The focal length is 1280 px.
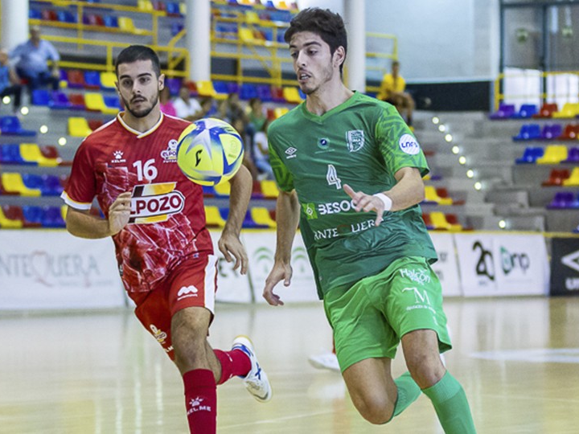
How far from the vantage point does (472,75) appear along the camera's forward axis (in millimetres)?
35095

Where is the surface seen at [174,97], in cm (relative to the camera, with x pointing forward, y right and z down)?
(2531, -229, -237)

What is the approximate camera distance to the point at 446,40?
3542 cm

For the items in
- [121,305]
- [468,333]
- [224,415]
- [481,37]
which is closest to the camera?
[224,415]

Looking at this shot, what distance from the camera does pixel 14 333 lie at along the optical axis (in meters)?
15.3

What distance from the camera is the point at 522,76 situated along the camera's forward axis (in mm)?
35817

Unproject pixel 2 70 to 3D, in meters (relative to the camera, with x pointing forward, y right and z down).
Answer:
(22.87, -5.16, -2.64)

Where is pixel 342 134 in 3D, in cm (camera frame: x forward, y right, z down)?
(597, 25, -38)

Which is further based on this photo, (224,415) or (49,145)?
(49,145)

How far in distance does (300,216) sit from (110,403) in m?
3.22

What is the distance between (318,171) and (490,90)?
29.3 metres

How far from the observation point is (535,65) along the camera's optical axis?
3623cm

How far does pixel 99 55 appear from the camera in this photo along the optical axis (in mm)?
29343

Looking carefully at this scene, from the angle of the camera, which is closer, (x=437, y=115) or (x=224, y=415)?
(x=224, y=415)

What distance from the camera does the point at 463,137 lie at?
3227 cm

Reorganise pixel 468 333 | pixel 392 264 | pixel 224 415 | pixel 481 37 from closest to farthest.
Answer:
pixel 392 264, pixel 224 415, pixel 468 333, pixel 481 37

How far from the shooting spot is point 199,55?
27.1 m

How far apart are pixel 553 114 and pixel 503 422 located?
957 inches

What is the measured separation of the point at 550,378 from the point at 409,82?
25.4 m

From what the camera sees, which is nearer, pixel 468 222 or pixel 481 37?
pixel 468 222

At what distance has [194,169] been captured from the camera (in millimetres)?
6494

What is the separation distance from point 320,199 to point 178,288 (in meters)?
1.09

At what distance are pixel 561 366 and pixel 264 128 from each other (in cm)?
1416
